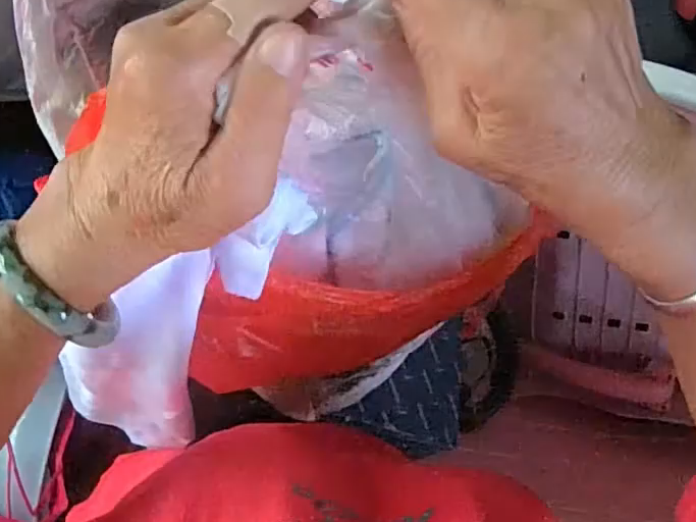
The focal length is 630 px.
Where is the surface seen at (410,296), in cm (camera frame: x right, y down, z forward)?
(3.6, 2.0, 35.9)

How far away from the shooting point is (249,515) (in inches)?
10.56

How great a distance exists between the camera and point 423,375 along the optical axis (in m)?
0.604

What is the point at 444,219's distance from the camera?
31.6 cm

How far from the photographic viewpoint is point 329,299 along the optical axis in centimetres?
33.4

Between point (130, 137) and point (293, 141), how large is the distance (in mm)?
151

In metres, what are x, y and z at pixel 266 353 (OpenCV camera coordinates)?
(-0.048, 0.055, 0.369)

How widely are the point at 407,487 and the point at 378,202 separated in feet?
0.528

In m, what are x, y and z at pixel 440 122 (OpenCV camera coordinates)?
(0.031, -0.045, 0.204)

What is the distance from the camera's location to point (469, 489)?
33.3cm

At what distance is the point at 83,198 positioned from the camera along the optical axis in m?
0.224

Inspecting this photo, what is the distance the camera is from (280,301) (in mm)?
333

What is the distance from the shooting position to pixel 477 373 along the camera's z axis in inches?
37.34

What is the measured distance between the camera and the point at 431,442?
58.2 centimetres
